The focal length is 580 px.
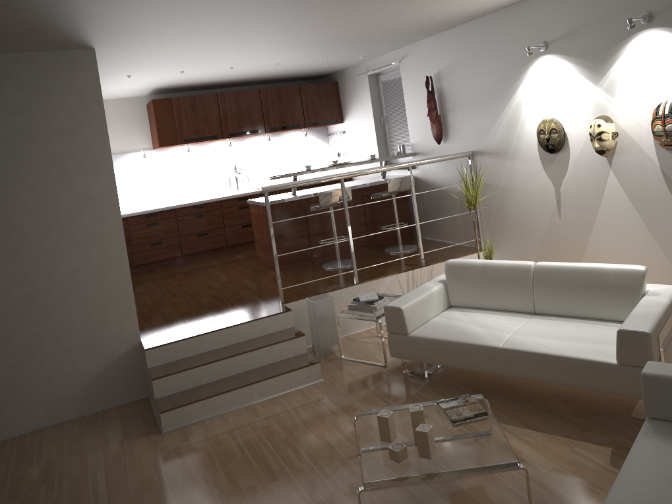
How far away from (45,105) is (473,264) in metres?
3.49

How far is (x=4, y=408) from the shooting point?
4.46m

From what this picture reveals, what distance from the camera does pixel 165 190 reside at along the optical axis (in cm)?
819

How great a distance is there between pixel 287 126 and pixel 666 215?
17.3 ft

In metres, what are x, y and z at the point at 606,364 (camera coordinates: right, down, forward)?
(1.52, 0.62, 3.40)

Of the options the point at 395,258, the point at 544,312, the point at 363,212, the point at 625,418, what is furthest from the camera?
the point at 363,212

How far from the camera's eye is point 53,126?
4311 mm

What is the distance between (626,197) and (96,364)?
4297 millimetres

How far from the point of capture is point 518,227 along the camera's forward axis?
5.63 metres

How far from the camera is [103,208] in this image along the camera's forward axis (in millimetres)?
4545

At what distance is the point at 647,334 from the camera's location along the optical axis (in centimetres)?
321

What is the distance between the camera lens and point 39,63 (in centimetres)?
421

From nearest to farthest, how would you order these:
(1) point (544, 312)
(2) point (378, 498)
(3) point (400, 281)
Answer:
(2) point (378, 498) → (1) point (544, 312) → (3) point (400, 281)

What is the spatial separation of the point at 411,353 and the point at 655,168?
2216 mm

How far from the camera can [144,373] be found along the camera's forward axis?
4.85m

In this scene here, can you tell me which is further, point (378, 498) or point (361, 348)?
point (361, 348)

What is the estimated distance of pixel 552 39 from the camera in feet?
15.2

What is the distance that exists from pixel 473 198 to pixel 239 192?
13.0 ft

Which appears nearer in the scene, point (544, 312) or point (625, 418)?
point (625, 418)

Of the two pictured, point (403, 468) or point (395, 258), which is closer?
point (403, 468)

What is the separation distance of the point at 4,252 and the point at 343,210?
142 inches

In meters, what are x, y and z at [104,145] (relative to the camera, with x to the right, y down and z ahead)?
(-1.83, -0.83, 4.48)

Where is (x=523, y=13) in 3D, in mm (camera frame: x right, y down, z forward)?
(1666, -2091, 4846)
